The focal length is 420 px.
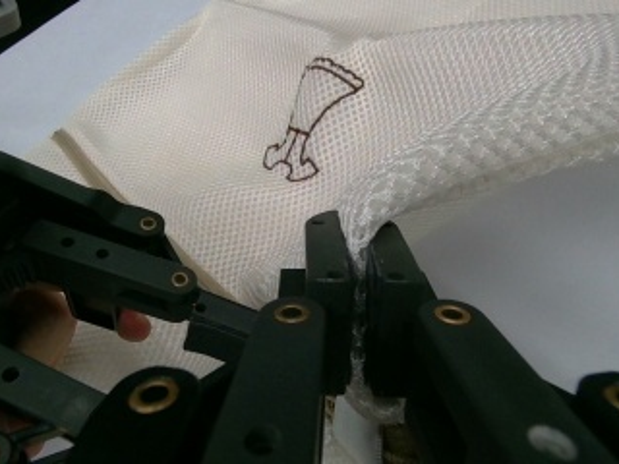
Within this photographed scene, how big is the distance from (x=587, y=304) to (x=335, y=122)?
15.2 centimetres

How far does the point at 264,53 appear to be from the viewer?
301 millimetres

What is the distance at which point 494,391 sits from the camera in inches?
2.13

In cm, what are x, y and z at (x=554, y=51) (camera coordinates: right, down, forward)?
(10.2, -7.5, 17.3)

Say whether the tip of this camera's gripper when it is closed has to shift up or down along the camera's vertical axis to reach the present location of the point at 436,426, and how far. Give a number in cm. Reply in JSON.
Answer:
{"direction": "down", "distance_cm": 2.5}

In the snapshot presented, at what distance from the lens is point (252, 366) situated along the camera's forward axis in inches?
2.38

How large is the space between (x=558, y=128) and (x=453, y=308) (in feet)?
0.25

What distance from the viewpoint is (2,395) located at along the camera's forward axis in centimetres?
10.5

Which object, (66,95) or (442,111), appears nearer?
(442,111)

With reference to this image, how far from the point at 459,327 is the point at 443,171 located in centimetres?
5.6

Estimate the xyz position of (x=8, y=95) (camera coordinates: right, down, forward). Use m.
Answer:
(-0.275, -0.125, 0.382)

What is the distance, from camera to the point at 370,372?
3.36 inches

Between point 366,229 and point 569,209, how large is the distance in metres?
0.15

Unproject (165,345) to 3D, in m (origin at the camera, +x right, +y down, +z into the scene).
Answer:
(-0.072, 0.056, 0.209)

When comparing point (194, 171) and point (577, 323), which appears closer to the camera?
point (577, 323)

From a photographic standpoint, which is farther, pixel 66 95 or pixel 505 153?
pixel 66 95

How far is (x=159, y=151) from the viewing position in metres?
0.29

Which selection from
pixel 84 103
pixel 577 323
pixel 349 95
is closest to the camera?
pixel 577 323

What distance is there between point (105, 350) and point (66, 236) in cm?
10.4

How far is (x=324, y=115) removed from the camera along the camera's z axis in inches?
9.64

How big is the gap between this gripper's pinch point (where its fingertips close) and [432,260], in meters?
0.10

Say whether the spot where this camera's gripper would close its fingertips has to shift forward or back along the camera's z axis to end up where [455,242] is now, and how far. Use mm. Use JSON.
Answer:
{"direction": "forward", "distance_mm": 93}

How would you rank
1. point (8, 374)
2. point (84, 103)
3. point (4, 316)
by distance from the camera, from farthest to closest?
point (84, 103) → point (4, 316) → point (8, 374)

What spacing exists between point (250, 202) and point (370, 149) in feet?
0.24

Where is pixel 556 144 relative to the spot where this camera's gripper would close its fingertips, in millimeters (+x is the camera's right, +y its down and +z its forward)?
(60, -31, 4)

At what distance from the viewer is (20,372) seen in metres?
0.11

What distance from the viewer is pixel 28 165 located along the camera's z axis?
138mm
